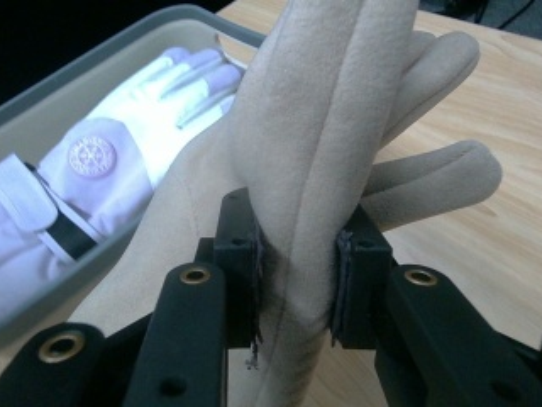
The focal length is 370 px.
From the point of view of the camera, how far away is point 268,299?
0.090 metres

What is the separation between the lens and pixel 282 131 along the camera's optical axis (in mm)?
82

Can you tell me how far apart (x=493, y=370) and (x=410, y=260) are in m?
0.199

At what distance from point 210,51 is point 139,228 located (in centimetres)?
21.4

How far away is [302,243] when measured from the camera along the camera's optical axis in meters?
0.085

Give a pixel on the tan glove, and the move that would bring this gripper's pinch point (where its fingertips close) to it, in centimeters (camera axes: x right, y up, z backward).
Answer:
(332, 102), offset (1.1, 3.0, 3.4)

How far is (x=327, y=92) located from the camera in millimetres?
78

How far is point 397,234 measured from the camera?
25.3 centimetres

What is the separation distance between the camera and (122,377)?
0.203 ft

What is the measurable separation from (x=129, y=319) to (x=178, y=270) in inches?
2.09

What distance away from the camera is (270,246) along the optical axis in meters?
0.088

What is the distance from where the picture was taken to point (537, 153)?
27.1cm

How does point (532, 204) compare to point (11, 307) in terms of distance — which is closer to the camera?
point (11, 307)

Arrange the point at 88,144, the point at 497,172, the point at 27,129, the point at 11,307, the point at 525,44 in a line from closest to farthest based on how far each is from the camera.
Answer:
1. the point at 497,172
2. the point at 11,307
3. the point at 88,144
4. the point at 27,129
5. the point at 525,44

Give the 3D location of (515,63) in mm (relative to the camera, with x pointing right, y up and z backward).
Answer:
(210, 120, -327)

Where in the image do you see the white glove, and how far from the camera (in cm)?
(102, 170), 23.9 cm

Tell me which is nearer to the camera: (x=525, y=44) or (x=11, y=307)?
(x=11, y=307)

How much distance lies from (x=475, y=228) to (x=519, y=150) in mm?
78

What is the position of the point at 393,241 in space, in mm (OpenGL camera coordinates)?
(81, -25, -250)
